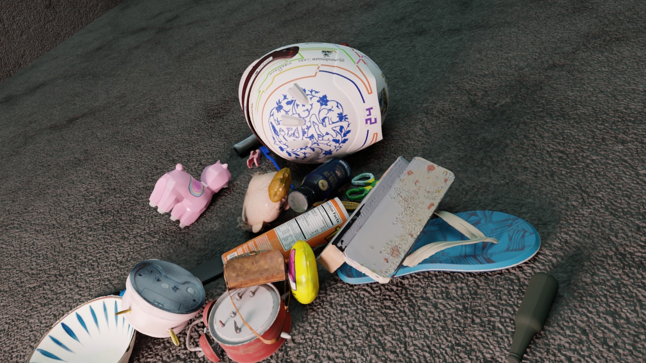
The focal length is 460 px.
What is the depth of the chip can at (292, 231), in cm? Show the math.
Edge pixels: (222, 262), (342, 203)
True size across the line of sight: about 21.9 cm
Size in the image = sqrt((342 - 222)^2 + (262 - 203)^2) = 134 px
Depth = focal length * true size / size in the image = 460 * 21.9 / 134 = 75.2 cm
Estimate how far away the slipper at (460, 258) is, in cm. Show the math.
Edge pixels: (339, 267), (540, 246)
True size across the line of sight: about 29.6 cm
Size in the image = sqrt((540 - 339)^2 + (267 - 246)^2) = 202 px
Depth = focal length * true size / size in the image = 460 * 29.6 / 202 = 67.4 cm
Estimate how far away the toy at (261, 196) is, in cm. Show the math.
Edge pixels: (272, 172), (255, 233)
True size across the line of sight: about 11.3 cm
Size in the image = sqrt((272 - 255)^2 + (233 - 172)^2) = 63 px
Depth = focal length * true size / size in the image = 460 * 11.3 / 63 = 82.5 cm
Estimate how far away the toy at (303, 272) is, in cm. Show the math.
Edge pixels: (298, 240), (306, 304)
True size across the line of sight: about 9.5 cm
Size in the image = sqrt((306 - 298)^2 + (304 - 240)^2) = 64 px
Depth = focal length * true size / size in the image = 460 * 9.5 / 64 = 68.3 cm
